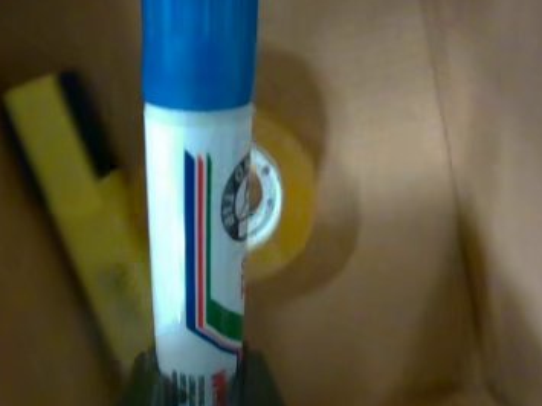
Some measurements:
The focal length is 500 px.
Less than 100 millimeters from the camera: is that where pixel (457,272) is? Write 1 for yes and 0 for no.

0

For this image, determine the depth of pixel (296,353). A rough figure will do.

~184 millimeters

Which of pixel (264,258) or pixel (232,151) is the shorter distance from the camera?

pixel (232,151)

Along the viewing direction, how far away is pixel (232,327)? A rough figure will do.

~79 millimeters

